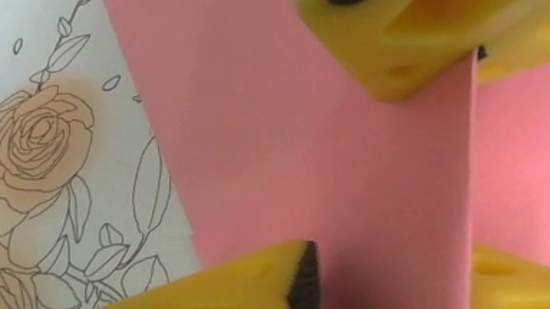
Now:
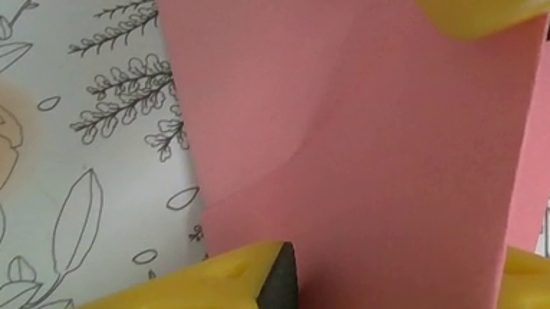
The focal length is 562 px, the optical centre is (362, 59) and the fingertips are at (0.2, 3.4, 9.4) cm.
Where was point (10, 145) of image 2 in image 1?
[85, 127]
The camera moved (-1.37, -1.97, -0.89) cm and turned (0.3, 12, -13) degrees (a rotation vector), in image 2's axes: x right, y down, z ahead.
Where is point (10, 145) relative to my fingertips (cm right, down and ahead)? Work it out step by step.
Match in image 1: (85, 127)
Lens distortion: small
Corrected for the turn = (85, 127) rotated by (-0.3, -12, 13) degrees = (-90, 52)
Parallax in x = -90 - 10 = -100 px
Pixels from centre = -90 - 362 = -452 px
Depth = (focal length * move right - pixels from centre * move ahead) / parallax = (562 * (-1.37) - (-452) * (-0.89)) / (-100) = (-769.94 - 402.28) / (-100) = -1172.22 / (-100) = 11.7 cm
Right of the camera = (x - centre x) * depth / focal length = (10 - 362) * 11.7 / 562 = -7.3 cm
Down from the camera = (y - centre y) * depth / focal length = (145 - 59) * 11.7 / 562 = 1.8 cm
From the fingertips = (right, down, depth) - fingertips = (-7.3, 1.8, 11.7) - (0.2, 3.4, 9.4) = (-7.5, -1.6, 2.3) cm
Between the fingers? no
